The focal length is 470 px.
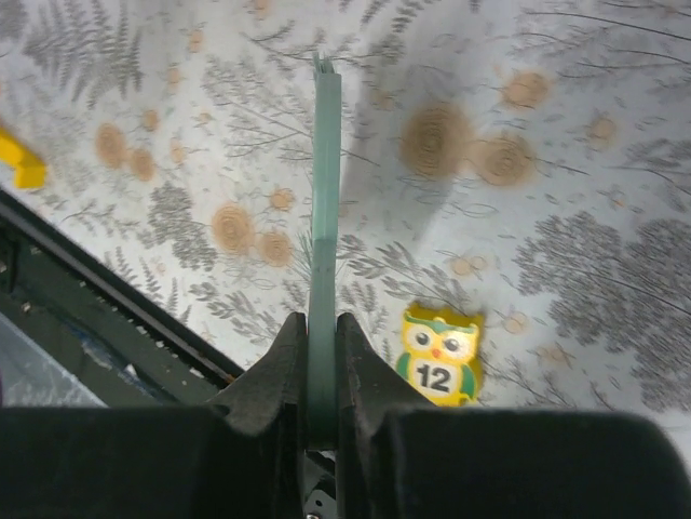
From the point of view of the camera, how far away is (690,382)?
0.846ft

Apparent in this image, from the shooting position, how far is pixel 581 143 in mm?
254

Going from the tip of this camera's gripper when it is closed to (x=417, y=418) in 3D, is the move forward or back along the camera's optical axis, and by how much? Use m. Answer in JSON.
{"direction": "back", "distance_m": 0.110}

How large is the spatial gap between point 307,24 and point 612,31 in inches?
6.92

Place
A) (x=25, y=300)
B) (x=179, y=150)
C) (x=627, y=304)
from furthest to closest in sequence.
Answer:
1. (x=25, y=300)
2. (x=179, y=150)
3. (x=627, y=304)

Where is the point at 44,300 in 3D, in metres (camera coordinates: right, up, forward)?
(-0.333, -0.045, 0.499)

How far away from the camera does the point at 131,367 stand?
45.8cm

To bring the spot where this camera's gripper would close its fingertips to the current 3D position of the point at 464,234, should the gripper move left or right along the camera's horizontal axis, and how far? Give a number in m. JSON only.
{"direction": "right", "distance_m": 0.081}

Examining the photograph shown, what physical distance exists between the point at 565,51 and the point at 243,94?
0.21 meters

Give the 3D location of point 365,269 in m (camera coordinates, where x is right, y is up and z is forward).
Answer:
(0.013, -0.007, 0.325)

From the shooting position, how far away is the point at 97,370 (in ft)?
1.58

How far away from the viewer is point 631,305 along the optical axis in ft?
0.86

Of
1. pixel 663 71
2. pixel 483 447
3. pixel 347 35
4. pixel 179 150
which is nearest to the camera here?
pixel 483 447

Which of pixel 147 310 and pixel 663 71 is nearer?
pixel 663 71

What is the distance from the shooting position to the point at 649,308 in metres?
0.26

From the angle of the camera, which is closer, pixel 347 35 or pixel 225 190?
pixel 347 35

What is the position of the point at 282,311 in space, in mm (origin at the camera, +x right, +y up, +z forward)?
(-50, -41, 365)

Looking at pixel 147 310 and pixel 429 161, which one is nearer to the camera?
pixel 429 161

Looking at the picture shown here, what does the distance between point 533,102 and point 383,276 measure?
138 millimetres

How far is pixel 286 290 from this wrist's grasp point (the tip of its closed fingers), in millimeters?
213

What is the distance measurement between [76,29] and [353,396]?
44.5cm

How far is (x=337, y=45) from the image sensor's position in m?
0.30

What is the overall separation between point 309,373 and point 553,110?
0.703 ft

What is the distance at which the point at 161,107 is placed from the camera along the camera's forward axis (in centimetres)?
37.0

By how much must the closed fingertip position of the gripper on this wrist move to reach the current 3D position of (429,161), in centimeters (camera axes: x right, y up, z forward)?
(5.9, 8.0, 14.2)

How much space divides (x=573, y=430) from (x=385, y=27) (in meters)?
0.29

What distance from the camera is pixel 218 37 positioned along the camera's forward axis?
333 millimetres
